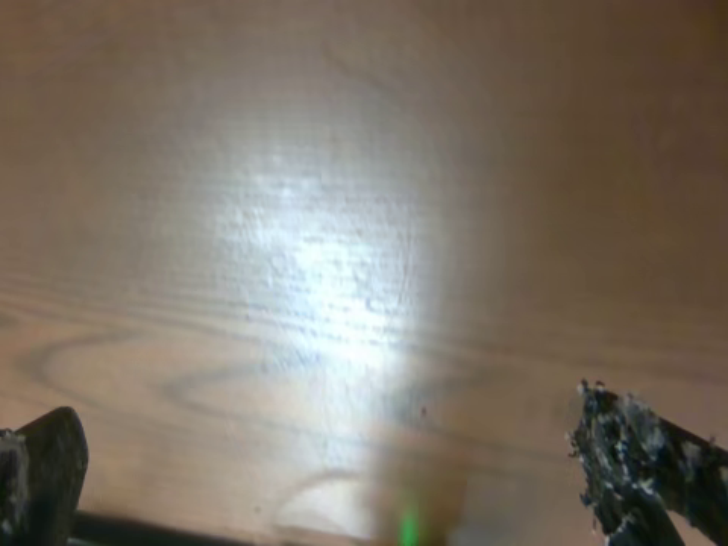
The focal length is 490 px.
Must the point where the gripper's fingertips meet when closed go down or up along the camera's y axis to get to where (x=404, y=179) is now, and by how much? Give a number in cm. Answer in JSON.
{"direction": "up", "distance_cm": 7.3}

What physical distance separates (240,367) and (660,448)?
9.06 inches

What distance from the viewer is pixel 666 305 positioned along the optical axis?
0.733ft

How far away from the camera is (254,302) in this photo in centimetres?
25.1

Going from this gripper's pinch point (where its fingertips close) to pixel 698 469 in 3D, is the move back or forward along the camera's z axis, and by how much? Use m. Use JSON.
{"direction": "back", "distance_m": 0.022}

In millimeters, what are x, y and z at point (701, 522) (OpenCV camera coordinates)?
(44, 33, 69)

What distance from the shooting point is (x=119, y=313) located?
0.874 ft

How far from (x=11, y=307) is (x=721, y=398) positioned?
1.248ft

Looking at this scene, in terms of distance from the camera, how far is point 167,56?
0.19 meters

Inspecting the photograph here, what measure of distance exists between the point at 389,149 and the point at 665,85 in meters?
0.10

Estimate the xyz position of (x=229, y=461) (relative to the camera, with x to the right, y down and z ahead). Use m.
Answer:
(-0.090, 0.126, 0.320)

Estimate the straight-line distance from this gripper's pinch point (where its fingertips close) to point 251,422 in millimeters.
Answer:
221

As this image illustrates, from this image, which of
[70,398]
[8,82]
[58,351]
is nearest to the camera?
[8,82]

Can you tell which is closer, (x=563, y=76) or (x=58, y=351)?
(x=563, y=76)

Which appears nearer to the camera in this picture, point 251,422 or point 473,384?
point 473,384

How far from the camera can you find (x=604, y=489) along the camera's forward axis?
9.0 cm

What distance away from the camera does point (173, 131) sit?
8.21 inches

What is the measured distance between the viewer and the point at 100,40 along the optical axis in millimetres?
192

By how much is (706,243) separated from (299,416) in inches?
8.47

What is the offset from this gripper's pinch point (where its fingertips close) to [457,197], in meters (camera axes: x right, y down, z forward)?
(0.048, -0.066, 0.115)

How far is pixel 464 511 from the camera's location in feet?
1.03

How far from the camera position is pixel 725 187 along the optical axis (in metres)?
0.20

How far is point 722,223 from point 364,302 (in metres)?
0.15

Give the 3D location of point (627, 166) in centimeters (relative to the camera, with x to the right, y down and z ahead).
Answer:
(9.9, -4.1, 19.5)

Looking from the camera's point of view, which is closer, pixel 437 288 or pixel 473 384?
pixel 437 288

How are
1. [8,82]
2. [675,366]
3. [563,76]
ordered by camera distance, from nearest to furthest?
[563,76] → [8,82] → [675,366]

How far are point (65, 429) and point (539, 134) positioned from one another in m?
0.18
